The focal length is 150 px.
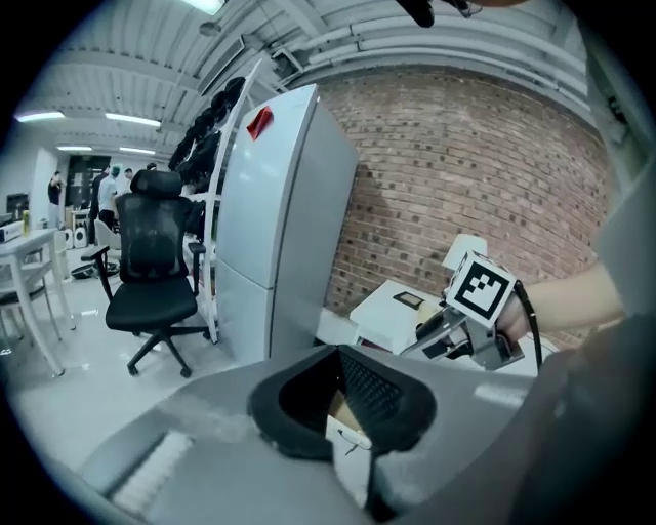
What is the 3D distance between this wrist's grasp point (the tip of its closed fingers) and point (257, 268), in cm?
56.5

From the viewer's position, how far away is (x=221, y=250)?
2.423 feet

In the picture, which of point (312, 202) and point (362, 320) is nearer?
point (362, 320)

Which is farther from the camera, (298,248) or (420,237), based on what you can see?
(420,237)

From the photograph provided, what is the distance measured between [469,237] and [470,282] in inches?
24.48

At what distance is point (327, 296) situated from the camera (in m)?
1.158

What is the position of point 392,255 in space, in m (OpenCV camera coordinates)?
(0.377, -0.053, 0.904)

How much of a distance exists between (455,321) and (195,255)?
1109 mm

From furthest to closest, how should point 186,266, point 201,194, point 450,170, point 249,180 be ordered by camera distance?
point 186,266 → point 201,194 → point 450,170 → point 249,180

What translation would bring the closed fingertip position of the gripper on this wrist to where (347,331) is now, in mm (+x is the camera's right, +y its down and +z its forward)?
(121, 440, 965)

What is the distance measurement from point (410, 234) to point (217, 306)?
50.40 inches

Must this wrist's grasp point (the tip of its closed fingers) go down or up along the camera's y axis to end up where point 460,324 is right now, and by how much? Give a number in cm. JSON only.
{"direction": "down", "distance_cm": 2.8}

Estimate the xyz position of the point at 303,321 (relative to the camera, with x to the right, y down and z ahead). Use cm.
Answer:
(-16.7, 36.1, 93.7)

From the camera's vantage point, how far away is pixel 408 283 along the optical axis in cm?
86.9

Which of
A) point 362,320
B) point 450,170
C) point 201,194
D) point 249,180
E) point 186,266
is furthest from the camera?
point 186,266

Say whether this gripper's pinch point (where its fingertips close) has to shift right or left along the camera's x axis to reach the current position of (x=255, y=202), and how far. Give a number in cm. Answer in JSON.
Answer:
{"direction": "left", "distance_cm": 31.1}

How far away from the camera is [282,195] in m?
0.503

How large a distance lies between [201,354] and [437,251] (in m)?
1.638

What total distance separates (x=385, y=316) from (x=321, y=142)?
0.729m

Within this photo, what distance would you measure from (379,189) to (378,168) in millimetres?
142

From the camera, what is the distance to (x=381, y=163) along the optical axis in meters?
0.861

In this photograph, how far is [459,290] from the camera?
0.526 ft

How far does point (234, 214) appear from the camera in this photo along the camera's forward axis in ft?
2.155

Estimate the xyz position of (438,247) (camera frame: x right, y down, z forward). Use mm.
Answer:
(609, -96, 768)

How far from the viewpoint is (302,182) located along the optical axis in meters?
0.560

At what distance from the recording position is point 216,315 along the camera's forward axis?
36.85 inches
